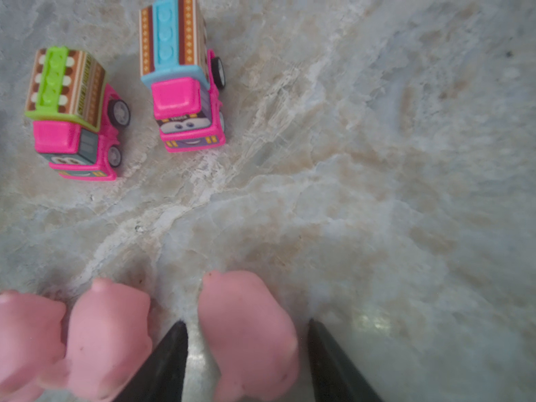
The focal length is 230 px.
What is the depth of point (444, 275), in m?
0.092
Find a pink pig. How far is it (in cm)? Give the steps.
Location: (247, 327)
Opposite edges: (207, 342), (293, 326)
Size in the image = √((293 − 207)² + (342 − 326)²) = 87 px
Physical size ≈ 3.3 cm
Distance = focal length × physical size / size in the image = 230 × 3.3 / 87 = 8.7 cm
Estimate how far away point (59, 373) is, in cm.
8.8
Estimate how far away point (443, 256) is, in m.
0.092
